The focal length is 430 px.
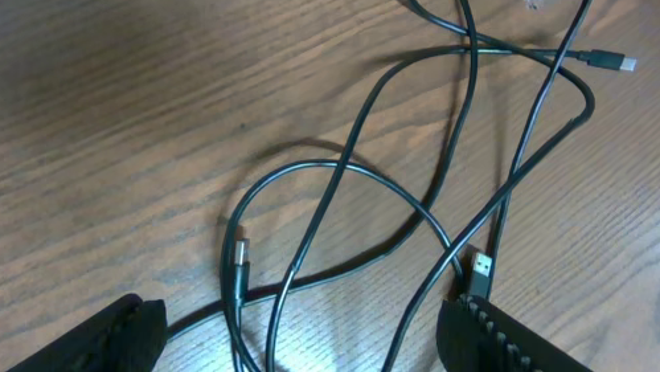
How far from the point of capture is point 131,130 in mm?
224

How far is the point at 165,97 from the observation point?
0.758ft

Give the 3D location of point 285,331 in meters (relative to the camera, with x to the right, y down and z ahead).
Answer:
(-0.026, 0.082, 0.243)

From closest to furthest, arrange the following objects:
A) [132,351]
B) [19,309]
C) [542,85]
[132,351]
[19,309]
[542,85]

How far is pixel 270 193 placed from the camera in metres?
0.246

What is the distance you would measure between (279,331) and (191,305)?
0.168 feet

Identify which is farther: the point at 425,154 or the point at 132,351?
the point at 425,154

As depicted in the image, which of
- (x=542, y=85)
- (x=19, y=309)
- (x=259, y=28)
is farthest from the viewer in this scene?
(x=542, y=85)

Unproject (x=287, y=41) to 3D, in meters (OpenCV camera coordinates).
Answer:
(-0.026, -0.087, 0.256)

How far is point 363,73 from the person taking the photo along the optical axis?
27.0 centimetres

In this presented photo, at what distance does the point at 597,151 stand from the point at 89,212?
0.342 m

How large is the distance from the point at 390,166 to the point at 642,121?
0.718ft

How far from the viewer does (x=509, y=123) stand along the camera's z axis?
11.94 inches

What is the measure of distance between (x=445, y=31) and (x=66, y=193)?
9.95 inches

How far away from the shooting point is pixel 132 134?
224 mm

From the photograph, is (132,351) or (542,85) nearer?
(132,351)

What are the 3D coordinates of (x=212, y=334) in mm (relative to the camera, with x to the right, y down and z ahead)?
(-64, 80, 231)

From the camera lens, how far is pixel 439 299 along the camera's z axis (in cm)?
27.6

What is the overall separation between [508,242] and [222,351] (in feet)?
0.639

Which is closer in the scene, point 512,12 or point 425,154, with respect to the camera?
point 425,154

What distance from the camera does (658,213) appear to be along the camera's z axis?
0.340 m

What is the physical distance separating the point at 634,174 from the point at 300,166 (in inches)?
10.37

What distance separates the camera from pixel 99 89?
220 mm
